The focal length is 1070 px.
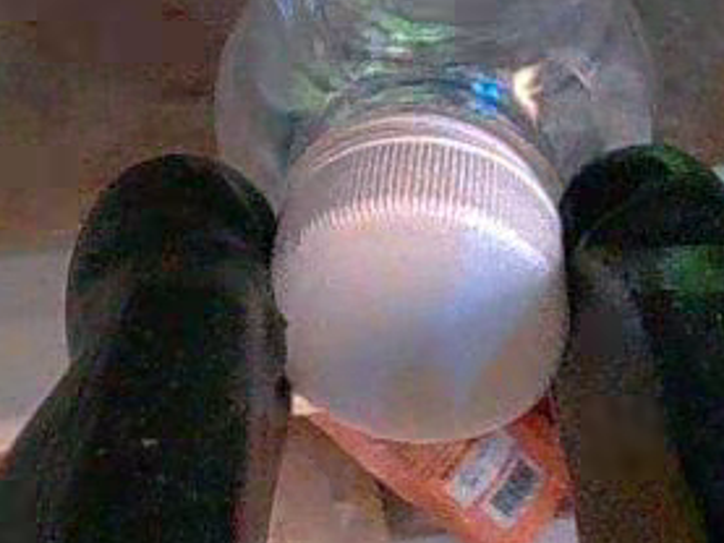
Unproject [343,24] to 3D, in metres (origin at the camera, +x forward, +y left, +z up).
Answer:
(0.124, 0.002, 0.029)

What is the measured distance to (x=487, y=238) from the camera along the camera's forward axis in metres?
0.09

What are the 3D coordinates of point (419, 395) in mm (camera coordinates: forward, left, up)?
(92, -5, -10)

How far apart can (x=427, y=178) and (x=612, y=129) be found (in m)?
0.04

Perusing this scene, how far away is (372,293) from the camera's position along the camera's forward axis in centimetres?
8.7

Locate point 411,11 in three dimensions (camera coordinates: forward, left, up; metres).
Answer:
(0.122, -0.006, 0.030)

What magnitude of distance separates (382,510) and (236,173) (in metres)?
0.30

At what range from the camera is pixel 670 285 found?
77 mm

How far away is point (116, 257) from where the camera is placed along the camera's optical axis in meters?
0.08

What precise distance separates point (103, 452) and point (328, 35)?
0.07m

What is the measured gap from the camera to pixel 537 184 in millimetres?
92

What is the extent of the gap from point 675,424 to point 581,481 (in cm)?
2.1

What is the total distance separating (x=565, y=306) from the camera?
89 millimetres

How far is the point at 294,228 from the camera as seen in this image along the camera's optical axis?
0.284 feet

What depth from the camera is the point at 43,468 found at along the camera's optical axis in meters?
0.06

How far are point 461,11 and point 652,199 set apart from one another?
0.04 meters

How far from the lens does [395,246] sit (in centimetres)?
8.5
